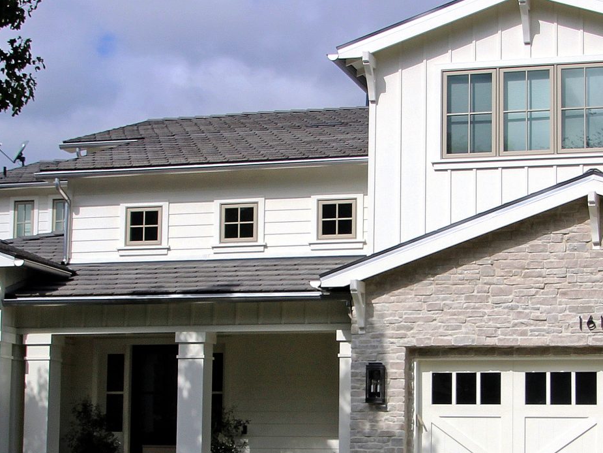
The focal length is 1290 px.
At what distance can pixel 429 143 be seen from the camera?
61.4ft

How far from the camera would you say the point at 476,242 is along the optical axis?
1661cm

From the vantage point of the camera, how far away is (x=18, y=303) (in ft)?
63.2

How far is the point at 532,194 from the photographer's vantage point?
16.4 metres

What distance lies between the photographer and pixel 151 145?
22432 mm

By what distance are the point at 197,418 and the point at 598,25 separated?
8.00 meters

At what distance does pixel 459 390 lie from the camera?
16670 mm

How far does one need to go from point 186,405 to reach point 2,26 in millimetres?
6905

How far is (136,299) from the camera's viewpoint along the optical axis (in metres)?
18.8

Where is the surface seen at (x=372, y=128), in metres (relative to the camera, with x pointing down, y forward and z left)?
(-1.45, 19.14, -1.05)

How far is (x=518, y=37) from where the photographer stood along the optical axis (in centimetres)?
1861

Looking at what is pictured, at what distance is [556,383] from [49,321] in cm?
777

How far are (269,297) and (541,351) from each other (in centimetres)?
400

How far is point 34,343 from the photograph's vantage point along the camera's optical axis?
1947 cm

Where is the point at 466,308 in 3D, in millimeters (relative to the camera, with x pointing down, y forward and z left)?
(1055, 16536, -2125)

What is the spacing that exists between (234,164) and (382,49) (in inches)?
129

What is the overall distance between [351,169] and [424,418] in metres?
5.16

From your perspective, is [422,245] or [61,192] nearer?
[422,245]

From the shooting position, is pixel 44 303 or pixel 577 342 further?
pixel 44 303

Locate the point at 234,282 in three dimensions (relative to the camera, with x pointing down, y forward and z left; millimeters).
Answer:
(831, 18933, 983)

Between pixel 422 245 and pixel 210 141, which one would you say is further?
pixel 210 141
